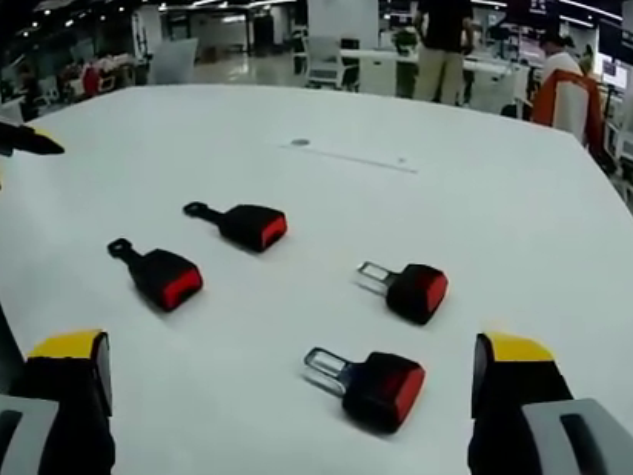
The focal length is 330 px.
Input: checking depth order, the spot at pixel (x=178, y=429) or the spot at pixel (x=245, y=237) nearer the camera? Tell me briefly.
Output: The spot at pixel (x=178, y=429), I think.
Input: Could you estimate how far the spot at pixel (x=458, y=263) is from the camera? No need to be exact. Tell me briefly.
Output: Approximately 35 cm.
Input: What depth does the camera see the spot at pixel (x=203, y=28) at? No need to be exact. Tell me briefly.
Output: Looks like 529 cm.
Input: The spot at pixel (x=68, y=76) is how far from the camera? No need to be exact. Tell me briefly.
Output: It's roughly 398 cm from the lens.
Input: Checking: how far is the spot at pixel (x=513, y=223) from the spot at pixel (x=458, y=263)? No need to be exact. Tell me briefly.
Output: Roughly 15 cm.
